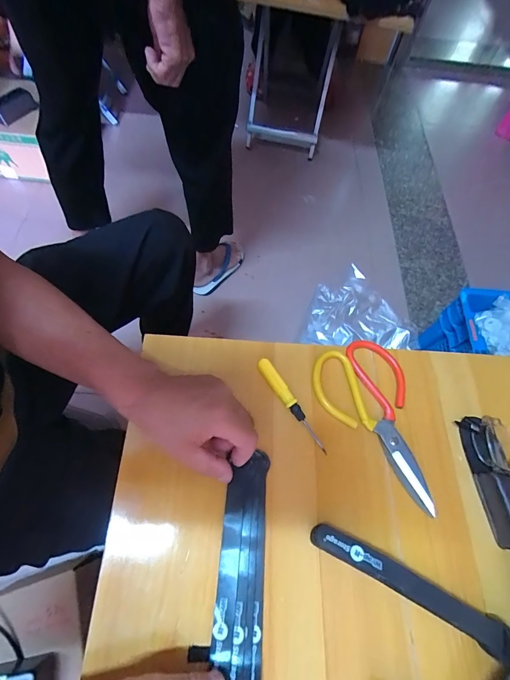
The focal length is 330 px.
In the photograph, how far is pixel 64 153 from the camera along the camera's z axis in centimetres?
77.7

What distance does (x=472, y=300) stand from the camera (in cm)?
76.2

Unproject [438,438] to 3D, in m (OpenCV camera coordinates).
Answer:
(0.229, 0.123, 0.407)

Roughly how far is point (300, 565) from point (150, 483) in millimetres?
176

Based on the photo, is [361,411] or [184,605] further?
[361,411]

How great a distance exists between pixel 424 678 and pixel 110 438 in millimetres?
416

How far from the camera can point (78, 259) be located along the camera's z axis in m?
0.517

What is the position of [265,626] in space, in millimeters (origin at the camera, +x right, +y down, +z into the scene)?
(10, 271, 309)

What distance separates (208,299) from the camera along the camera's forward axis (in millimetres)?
1024

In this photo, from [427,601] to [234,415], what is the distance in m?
0.253

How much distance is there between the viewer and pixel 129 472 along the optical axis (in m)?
0.357

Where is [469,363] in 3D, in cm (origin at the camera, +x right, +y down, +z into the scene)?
(28.7, 3.1, 43.8)

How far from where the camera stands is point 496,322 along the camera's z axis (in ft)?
2.387

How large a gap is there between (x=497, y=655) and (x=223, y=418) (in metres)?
0.329

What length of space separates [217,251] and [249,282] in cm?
14.0

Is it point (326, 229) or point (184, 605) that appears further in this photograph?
point (326, 229)

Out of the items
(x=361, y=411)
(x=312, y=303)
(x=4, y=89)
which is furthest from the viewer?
(x=4, y=89)

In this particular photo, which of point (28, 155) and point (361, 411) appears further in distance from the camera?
point (28, 155)

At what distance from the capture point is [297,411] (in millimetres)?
384

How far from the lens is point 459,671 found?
11.91 inches

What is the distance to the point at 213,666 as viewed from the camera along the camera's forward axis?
28.3 cm

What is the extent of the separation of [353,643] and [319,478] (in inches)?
5.69

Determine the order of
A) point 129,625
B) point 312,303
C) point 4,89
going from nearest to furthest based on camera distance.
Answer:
point 129,625 < point 312,303 < point 4,89
